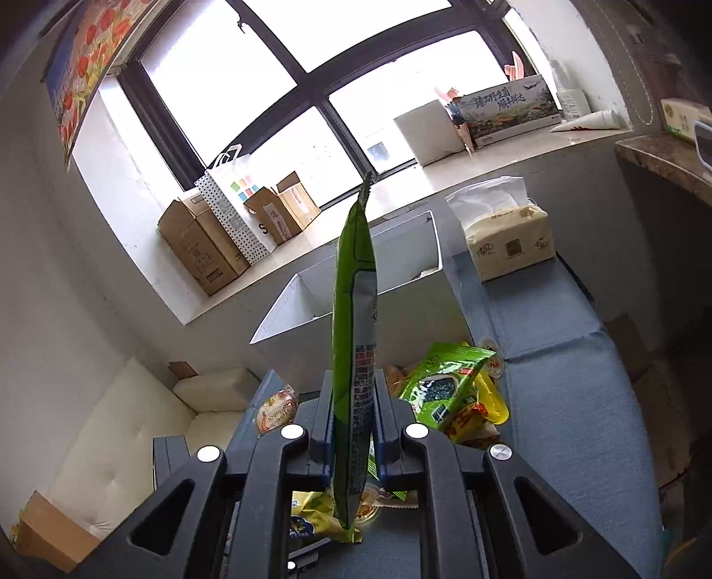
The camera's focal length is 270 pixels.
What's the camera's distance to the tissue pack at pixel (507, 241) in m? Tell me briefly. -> Maybe 0.339 meters.
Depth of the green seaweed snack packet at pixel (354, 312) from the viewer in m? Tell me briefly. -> Roughly 0.079 meters.
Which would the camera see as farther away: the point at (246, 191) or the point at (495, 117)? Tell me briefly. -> The point at (246, 191).
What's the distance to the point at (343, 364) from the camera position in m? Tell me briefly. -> About 0.081 meters.
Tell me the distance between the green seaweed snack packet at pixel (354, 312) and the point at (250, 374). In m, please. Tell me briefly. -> About 0.993 meters.
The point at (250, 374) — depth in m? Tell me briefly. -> Its depth is about 0.963 meters.
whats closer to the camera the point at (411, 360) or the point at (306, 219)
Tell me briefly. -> Looks like the point at (411, 360).
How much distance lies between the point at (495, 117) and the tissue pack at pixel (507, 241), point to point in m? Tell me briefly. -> roughly 0.492 meters
